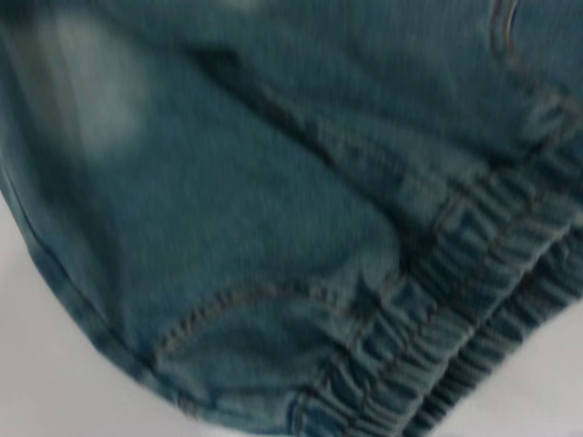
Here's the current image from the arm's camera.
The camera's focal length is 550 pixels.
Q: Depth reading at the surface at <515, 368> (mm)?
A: 234
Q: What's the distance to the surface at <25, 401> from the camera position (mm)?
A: 316
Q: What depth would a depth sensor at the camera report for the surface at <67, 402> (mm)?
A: 306
